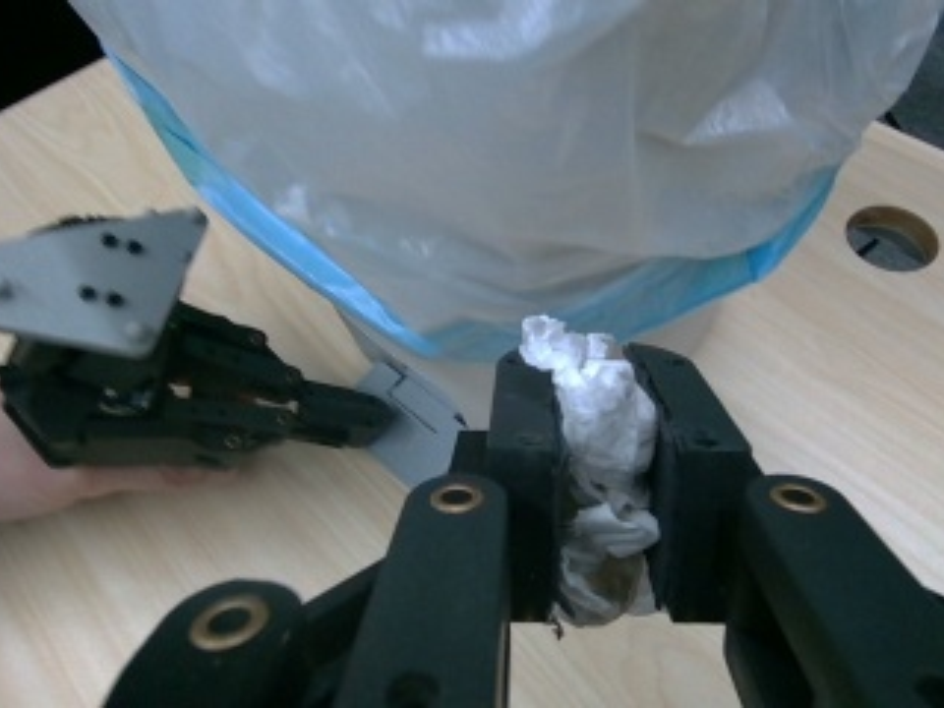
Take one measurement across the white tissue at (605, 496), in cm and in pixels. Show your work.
Actual size: about 4.3 cm
Opposite edges: (579, 336), (625, 612)
Size in the image = sqrt((625 - 579)^2 + (612 - 336)^2) = 280 px
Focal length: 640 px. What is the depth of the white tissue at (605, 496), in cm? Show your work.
Distance = focal length * actual size / size in the image = 640 * 4.3 / 280 = 9.8 cm
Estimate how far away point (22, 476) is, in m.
0.251
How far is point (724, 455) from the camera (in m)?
0.078
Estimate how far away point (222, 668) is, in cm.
5.2
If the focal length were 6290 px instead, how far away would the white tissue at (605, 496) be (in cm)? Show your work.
Distance = focal length * actual size / size in the image = 6290 * 4.3 / 280 = 96.6 cm
